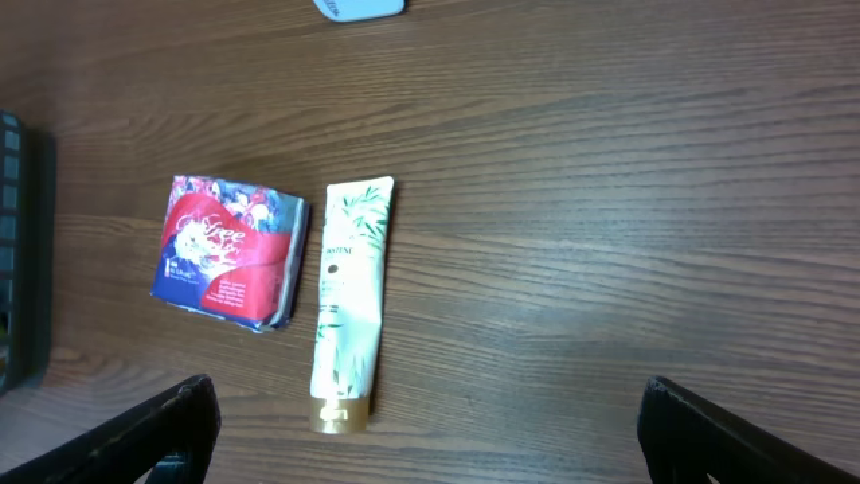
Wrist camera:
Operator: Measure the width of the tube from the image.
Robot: around 5.1 centimetres
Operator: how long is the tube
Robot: around 20.8 centimetres
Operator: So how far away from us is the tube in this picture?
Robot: around 38.2 centimetres
